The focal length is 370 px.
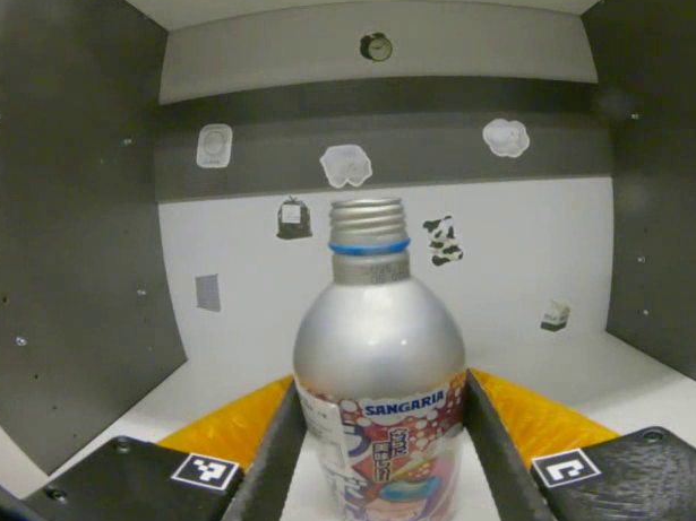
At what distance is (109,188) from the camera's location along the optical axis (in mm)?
257

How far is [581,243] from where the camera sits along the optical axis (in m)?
0.313

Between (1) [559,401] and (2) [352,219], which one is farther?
(1) [559,401]

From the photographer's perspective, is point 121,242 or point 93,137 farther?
point 121,242

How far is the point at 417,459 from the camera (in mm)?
108

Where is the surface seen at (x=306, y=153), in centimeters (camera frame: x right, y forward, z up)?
(-3.9, 31.1, 10.9)

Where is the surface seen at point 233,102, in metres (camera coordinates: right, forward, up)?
(-0.115, 0.306, 0.168)

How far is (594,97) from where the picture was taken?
277 millimetres

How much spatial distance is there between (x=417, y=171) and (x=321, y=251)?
0.119 m

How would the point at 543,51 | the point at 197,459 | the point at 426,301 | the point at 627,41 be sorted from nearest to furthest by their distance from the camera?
the point at 197,459, the point at 426,301, the point at 627,41, the point at 543,51

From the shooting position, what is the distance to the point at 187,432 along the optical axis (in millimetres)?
101

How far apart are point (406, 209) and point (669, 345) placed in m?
0.291

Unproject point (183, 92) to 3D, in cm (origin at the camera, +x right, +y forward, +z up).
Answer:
(-17.6, 30.7, 18.8)

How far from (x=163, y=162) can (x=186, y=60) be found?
0.415ft

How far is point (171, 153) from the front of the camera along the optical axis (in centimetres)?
31.9

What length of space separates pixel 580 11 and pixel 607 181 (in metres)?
0.232

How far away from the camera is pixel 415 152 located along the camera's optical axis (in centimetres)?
30.5

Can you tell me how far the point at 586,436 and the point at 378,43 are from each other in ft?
1.201

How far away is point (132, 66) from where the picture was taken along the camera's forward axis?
0.257 metres

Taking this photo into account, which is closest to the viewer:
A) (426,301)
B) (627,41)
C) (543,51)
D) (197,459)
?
(197,459)

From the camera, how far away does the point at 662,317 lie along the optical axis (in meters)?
0.234

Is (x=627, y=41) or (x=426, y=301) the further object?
(x=627, y=41)

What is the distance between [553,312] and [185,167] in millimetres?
410
